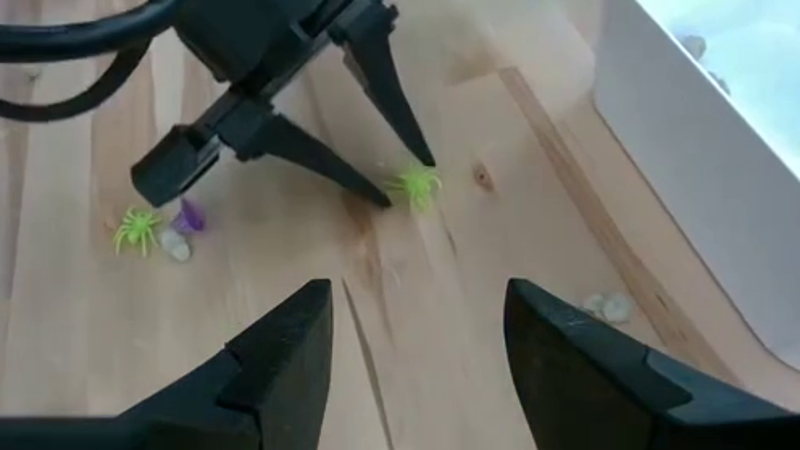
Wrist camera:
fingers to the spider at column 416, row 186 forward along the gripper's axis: 16.8 centimeters
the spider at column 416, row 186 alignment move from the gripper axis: 0.8 centimeters to the right / 2.3 centimeters down
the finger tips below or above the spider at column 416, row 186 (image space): below
